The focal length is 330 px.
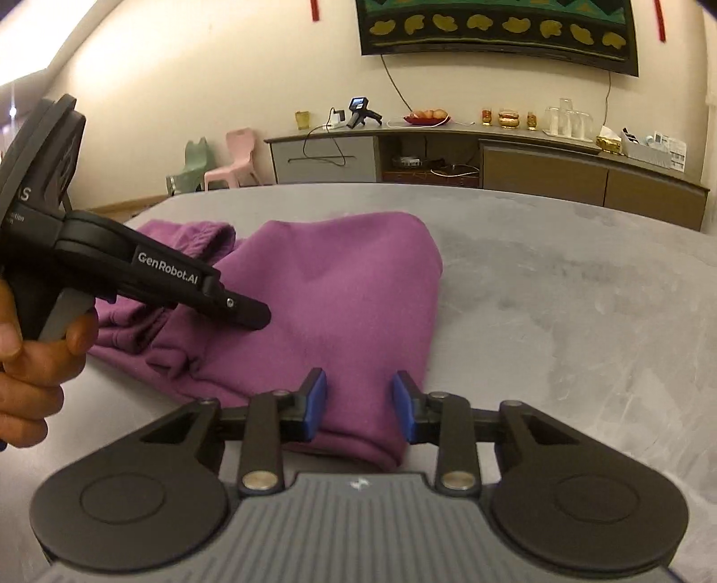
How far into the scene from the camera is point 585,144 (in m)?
1.105

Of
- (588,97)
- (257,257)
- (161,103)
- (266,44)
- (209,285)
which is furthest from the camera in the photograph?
(161,103)

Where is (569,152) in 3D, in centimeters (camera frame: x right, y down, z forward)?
(89.7, -68.1, 113.1)

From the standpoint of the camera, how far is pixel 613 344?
0.200 meters

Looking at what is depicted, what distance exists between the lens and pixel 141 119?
2.136m

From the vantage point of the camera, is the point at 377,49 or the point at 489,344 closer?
the point at 489,344

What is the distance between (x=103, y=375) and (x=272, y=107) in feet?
6.910

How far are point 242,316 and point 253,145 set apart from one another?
7.271 ft

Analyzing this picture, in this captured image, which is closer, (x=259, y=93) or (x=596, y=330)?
(x=596, y=330)

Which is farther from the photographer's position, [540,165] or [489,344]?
[540,165]

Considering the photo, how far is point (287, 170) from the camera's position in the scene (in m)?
1.683

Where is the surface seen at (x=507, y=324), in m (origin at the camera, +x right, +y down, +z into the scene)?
(0.107, 0.012, 0.233)

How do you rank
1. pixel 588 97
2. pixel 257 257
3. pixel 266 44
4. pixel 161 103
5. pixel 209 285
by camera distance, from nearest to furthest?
pixel 209 285 → pixel 257 257 → pixel 588 97 → pixel 266 44 → pixel 161 103

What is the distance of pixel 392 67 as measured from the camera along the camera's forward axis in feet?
4.725

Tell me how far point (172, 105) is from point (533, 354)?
291.8cm

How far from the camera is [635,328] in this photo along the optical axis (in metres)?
0.207

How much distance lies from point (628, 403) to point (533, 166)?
1.367 meters

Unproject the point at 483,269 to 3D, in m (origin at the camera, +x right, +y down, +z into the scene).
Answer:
(0.111, -0.037, 0.295)

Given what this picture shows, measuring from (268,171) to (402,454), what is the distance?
2.301 metres

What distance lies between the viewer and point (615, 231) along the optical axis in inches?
13.49

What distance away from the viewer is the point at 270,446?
0.223 feet

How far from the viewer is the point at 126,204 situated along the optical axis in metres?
2.781
